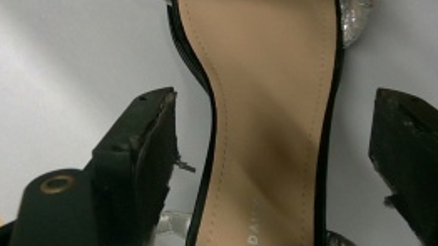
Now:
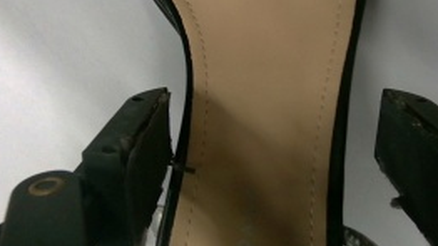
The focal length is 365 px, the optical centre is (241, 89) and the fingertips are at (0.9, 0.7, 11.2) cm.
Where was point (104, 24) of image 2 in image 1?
[148, 84]
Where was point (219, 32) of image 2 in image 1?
[234, 78]
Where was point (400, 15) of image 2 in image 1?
[369, 79]
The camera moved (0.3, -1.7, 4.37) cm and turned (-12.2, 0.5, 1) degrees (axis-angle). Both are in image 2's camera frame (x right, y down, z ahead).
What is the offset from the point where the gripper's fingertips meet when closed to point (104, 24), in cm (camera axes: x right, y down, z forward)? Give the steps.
Match in image 1: (148, 84)
Lens distortion: small
Corrected for the turn = (148, 84) rotated by (12.2, -0.5, -1) degrees = (141, 6)
Shift in x = 141 − 104 = 37 px
Pixels from centre = 141 − 241 = -100 px
Depth = (focal length × move right − pixels from centre × move ahead) / shift = (365 × 0.3 − (-100) × 4.37) / 37 = (109.5 − (-437)) / 37 = 546.5 / 37 = 14.8 cm
Right of the camera = (x − centre x) × depth / focal length = (104 − 241) × 14.8 / 365 = -5.6 cm
Down from the camera = (y − centre y) × depth / focal length = (24 − 89) × 14.8 / 365 = -2.6 cm
Offset = (right, down, depth) − fingertips = (-5.6, -2.6, 14.8) − (0.9, 0.7, 11.2) = (-6.5, -3.3, 3.6) cm
If I closed now, would that point be between the fingertips? no
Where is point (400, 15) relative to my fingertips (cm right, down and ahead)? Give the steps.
Match in image 1: (369, 79)
Lens distortion: small
Corrected for the turn = (369, 79) rotated by (12.2, -0.5, -1) degrees = (368, -3)
Shift in x = 368 − 400 = -32 px
Pixels from centre = 368 − 241 = 127 px
Depth = (focal length × move right − pixels from centre × move ahead) / shift = (365 × 0.3 − 127 × 4.37) / (-32) = (109.5 − 554.99) / (-32) = -445.49 / (-32) = 13.9 cm
Right of the camera = (x − centre x) × depth / focal length = (400 − 241) × 13.9 / 365 = 6.1 cm
Down from the camera = (y − centre y) × depth / focal length = (15 − 89) × 13.9 / 365 = -2.8 cm
Offset = (right, down, depth) − fingertips = (6.1, -2.8, 13.9) − (0.9, 0.7, 11.2) = (5.2, -3.5, 2.7) cm
If I closed now, would that point be between the fingertips? no
